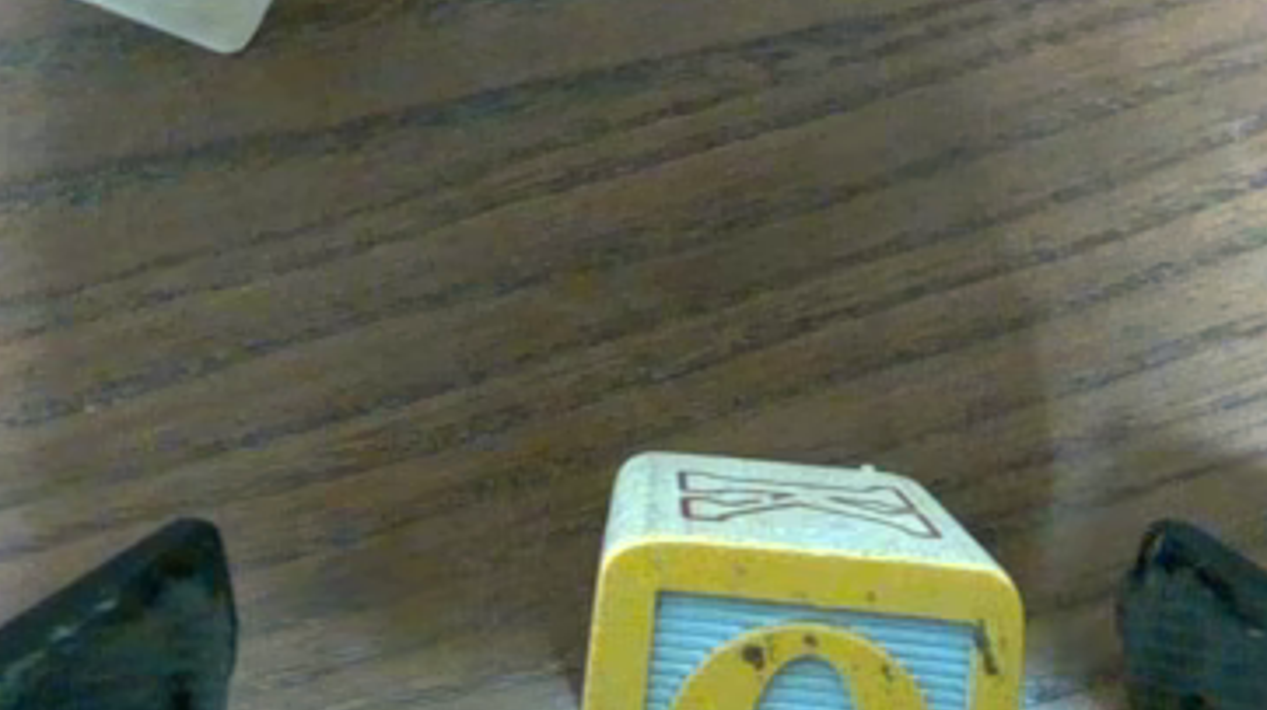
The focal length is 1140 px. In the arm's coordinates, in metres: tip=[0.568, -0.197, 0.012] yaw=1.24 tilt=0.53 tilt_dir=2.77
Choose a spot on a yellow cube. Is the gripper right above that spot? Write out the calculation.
Yellow cube: pixel (806, 617)
Where the gripper would land: (658, 589)
Error right in the picture: about 0.010 m
Error up in the picture: about 0.001 m
Picture right, in the arm's axes = (cos(yaw), sin(yaw)) = (cos(1.24), sin(1.24)) = (0.325, 0.946)
Picture up, in the arm's axes = (-sin(yaw), cos(yaw)) = (-0.946, 0.325)
Move = error right * picture right + error up * picture up = 0.010 * (0.325, 0.946) + 0.001 * (-0.946, 0.325) = (0.002, 0.010) m
New position = tip + move = (0.568, -0.197) + (0.002, 0.010) = (0.570, -0.187) m
Distance to move = sqrt(0.002^2 + 0.010^2) = 0.010 m
Lined up (within 0.02 m)? 0.010 < 0.02, so yes
